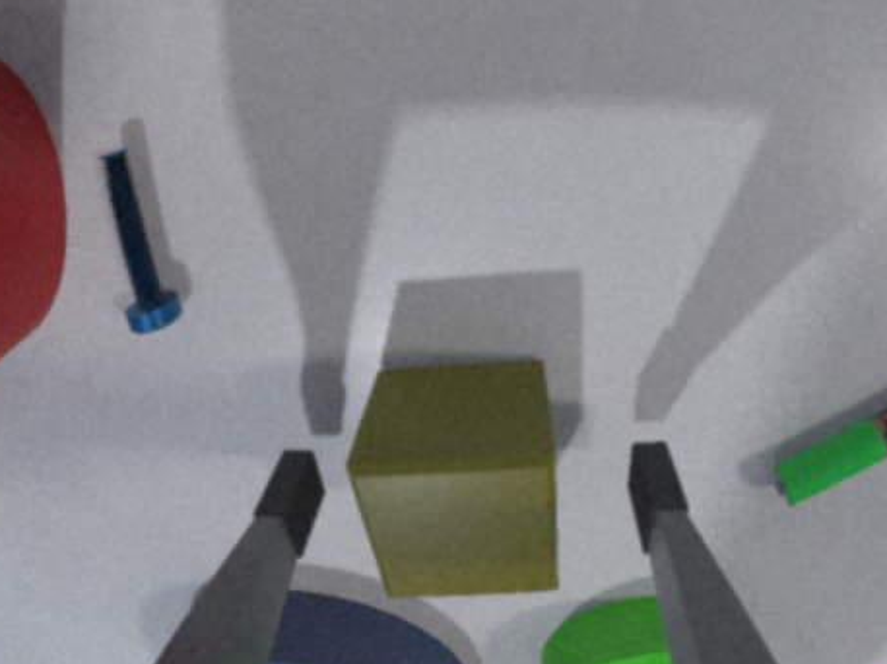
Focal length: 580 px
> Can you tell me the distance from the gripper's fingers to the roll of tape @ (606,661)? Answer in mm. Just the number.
68
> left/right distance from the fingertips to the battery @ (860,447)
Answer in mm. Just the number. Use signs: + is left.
-85
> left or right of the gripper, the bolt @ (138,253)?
left
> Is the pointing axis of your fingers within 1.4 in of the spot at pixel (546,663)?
No
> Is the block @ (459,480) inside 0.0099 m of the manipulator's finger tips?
No
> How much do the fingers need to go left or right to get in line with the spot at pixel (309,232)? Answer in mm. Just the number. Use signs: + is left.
+27
